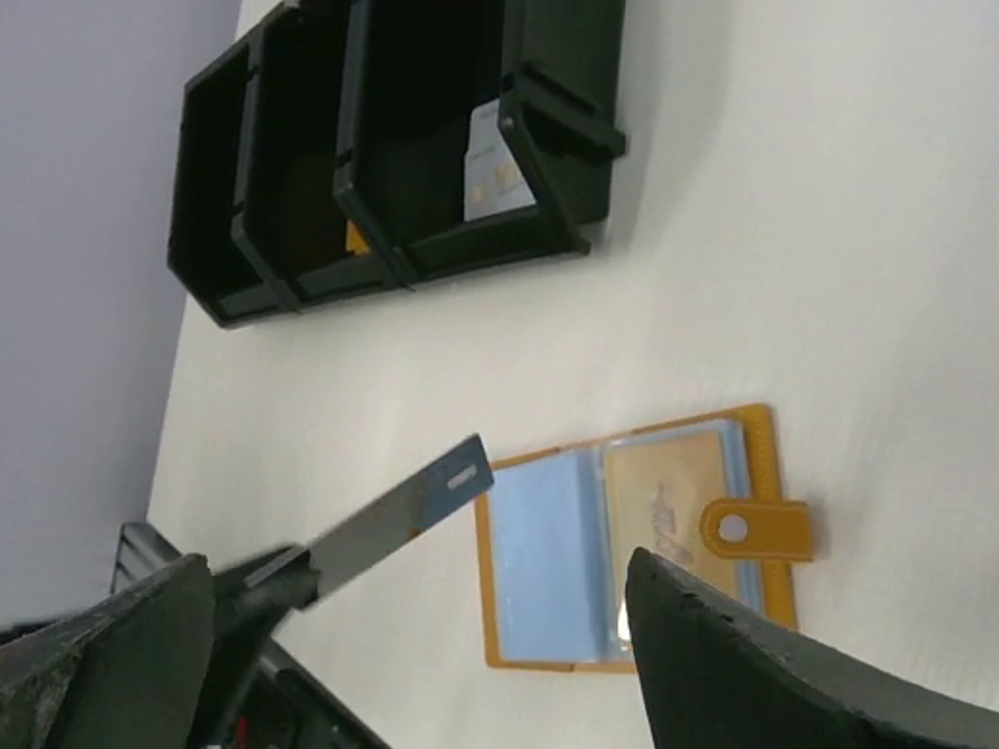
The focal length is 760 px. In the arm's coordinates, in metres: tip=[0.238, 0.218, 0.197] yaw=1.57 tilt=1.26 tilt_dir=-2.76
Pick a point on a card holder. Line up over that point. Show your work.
Card holder: at (686, 490)
Going straight down, the gripper lands at: (813, 594)
Offset right in the picture ≈ -0.041 m
Offset up in the picture ≈ 0.042 m
Picture right, in the arm's axes = (cos(yaw), sin(yaw)) = (cos(1.57), sin(1.57)) = (0.001, 1.000)
Picture up, in the arm's axes = (-sin(yaw), cos(yaw)) = (-1.000, 0.001)
Move = offset right × picture right + offset up × picture up = -0.041 × (0.001, 1.000) + 0.042 × (-1.000, 0.001) = (-0.042, -0.041) m
Goal = tip + move = (0.238, 0.218) + (-0.042, -0.041) = (0.196, 0.177) m
Distance to move = √((-0.042)² + (-0.041)²) = 0.059 m
Lined up before moving (within 0.02 m)? 0.059 ≥ 0.02, so no
